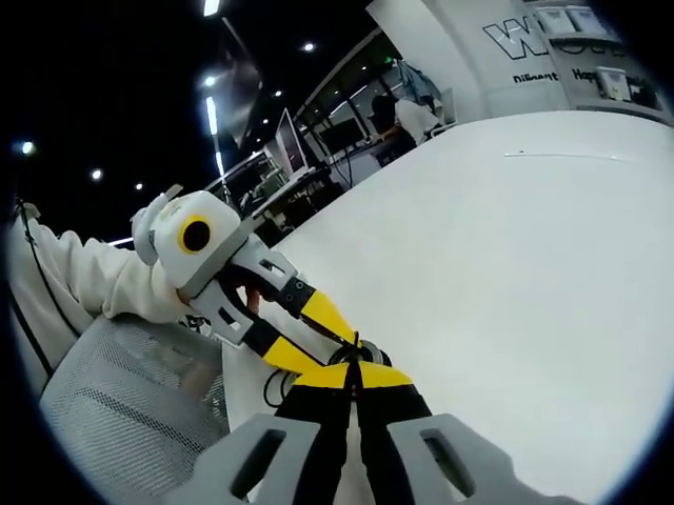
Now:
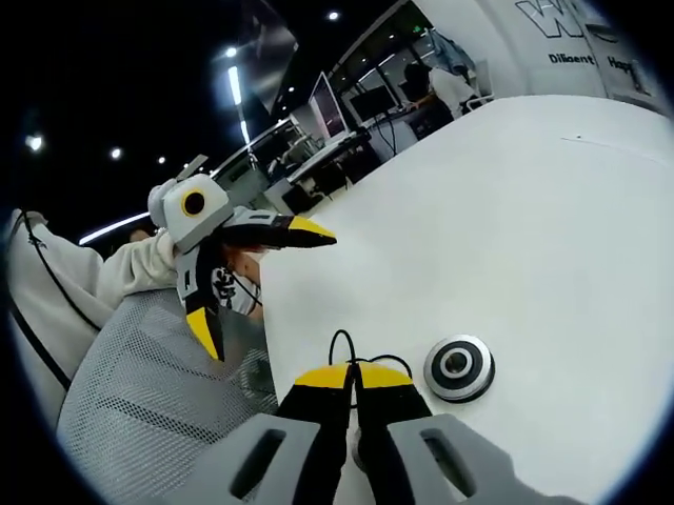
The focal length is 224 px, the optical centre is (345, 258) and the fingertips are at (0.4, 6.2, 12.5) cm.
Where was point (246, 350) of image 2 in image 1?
[215, 376]
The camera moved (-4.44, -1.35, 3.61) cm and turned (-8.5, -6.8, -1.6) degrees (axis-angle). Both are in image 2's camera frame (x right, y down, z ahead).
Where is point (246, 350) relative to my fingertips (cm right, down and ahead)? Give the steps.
In image 1: (215, 376)
Lens distortion: too large to triangulate
Depth by eye ≈ 24.8 cm
Right of the camera ≈ -12.6 cm
Down from the camera ≈ 11.7 cm
Offset = (right, down, depth) − fingertips = (-12.6, 11.7, 24.8) − (0.4, 6.2, 12.5) = (-13.0, 5.5, 12.3) cm
Would the fingertips close on that exact spot? no
